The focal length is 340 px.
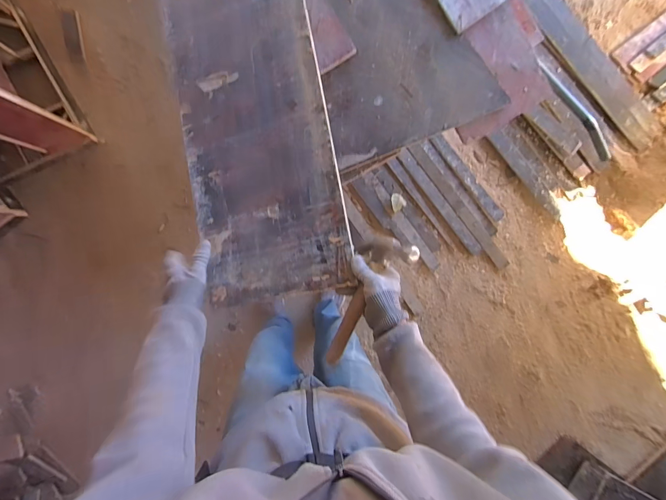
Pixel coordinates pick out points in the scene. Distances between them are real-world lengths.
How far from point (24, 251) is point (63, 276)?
6.59 inches

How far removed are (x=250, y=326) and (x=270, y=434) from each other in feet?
3.311

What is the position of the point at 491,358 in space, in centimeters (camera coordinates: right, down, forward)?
(69.6, 47.5, 151.3)

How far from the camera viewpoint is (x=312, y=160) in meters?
0.638

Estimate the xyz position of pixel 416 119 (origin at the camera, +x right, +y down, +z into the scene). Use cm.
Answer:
(23.2, -36.4, 95.8)

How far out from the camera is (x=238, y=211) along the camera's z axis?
66.6cm

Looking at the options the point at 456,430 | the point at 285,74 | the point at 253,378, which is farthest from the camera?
the point at 253,378

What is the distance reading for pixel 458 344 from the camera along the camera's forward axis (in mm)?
1505

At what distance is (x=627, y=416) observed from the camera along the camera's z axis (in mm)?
1522

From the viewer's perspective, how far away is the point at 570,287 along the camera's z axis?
59.93 inches

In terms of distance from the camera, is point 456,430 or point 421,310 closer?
point 456,430

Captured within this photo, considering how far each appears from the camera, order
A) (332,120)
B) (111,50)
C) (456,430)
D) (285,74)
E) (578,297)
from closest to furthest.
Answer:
(456,430) → (285,74) → (332,120) → (111,50) → (578,297)

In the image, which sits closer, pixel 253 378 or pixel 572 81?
pixel 253 378

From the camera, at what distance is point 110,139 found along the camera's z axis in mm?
1397

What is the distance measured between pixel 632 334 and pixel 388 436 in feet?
5.176

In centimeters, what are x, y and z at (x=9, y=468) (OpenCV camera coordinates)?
(-127.0, 85.5, 134.9)

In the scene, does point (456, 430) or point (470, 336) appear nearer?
point (456, 430)

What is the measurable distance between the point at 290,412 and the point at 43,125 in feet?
4.274

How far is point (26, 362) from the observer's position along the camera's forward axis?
55.78 inches

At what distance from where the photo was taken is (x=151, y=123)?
1.401 m

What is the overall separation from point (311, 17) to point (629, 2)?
1.505 m

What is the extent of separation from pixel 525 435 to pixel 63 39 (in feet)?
8.315

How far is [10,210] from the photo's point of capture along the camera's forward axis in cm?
131.0
